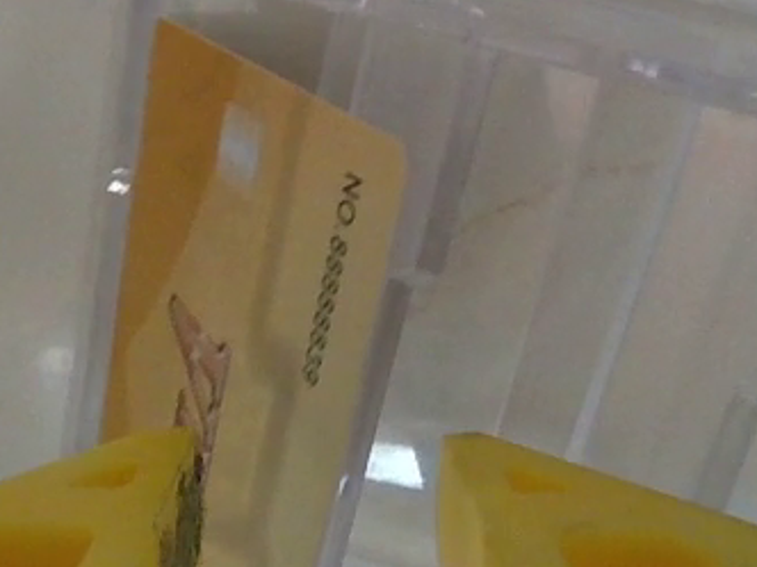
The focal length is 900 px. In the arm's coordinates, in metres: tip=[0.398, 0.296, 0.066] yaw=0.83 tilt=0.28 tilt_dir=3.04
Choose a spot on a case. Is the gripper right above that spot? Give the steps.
Case: pixel (710, 260)
Spot straight below the gripper: (370, 297)
Offset right in the image ≈ 0.049 m
Offset up in the image ≈ 0.009 m
Image right, in the arm's axes = (cos(yaw), sin(yaw)) = (cos(0.83), sin(0.83)) = (0.675, 0.738)
Image up, in the arm's axes = (-sin(yaw), cos(yaw)) = (-0.738, 0.675)
Move = offset right × image right + offset up × image up = 0.049 × (0.675, 0.738) + 0.009 × (-0.738, 0.675) = (0.026, 0.042) m
Goal = tip + move = (0.398, 0.296) + (0.026, 0.042) = (0.424, 0.338) m
Distance to move = √(0.026² + 0.042²) = 0.049 m
Lined up (within 0.02 m)? 0.049 ≥ 0.02, so no
